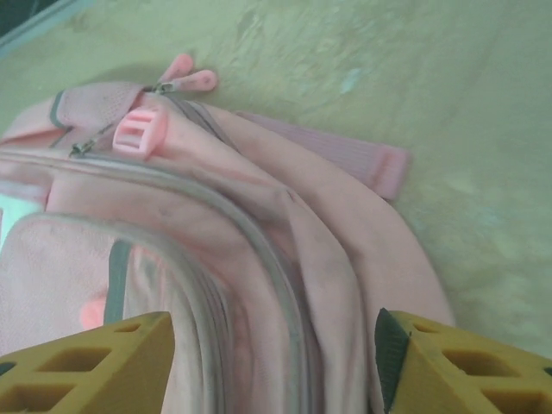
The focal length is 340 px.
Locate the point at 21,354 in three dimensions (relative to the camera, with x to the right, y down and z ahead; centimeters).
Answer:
(-5.1, 3.0, 6.8)

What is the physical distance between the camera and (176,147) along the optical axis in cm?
18.8

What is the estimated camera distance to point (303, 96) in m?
0.203

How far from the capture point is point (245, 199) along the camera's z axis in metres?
0.161

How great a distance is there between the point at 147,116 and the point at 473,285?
18.8 cm

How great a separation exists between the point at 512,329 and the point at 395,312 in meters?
0.085

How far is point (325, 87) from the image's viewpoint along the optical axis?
0.646ft

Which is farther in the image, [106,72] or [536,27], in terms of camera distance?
[106,72]

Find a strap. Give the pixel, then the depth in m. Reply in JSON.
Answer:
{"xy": [362, 159], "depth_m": 0.174}

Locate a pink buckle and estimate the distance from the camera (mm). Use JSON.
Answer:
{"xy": [142, 131], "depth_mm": 193}

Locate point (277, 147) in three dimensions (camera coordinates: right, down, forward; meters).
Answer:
(0.002, -0.031, 0.183)

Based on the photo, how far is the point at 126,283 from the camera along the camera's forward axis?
0.454ft

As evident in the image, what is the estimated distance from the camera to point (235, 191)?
0.534 ft

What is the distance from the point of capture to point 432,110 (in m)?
0.164

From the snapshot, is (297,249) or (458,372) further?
(297,249)

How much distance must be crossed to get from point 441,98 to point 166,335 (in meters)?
0.157

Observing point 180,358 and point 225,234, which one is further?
point 225,234

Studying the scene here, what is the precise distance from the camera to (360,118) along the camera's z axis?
0.600 ft

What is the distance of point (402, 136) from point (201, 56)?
16.4cm
